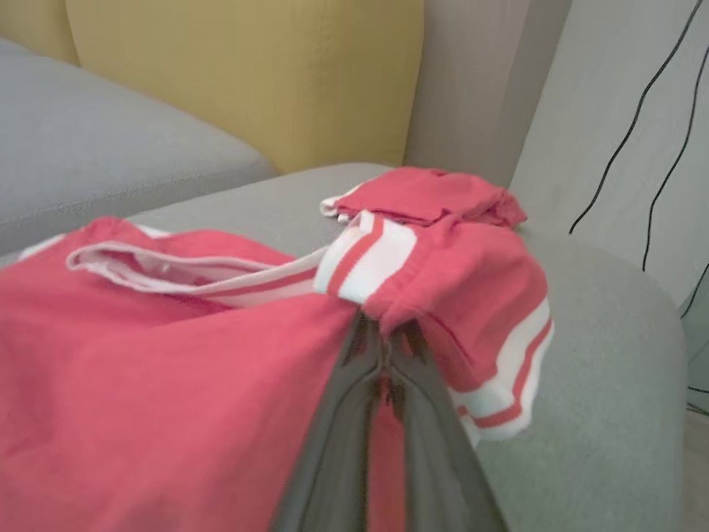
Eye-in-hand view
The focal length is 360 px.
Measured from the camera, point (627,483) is 18.6 cm away.
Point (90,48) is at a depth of 104.6 cm.
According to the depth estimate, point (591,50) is 75.4 cm from the camera.
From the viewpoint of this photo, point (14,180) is 43.5 cm away.
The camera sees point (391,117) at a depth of 77.8 cm.
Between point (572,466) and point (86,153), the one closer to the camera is point (572,466).
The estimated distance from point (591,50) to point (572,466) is 90.7 cm.
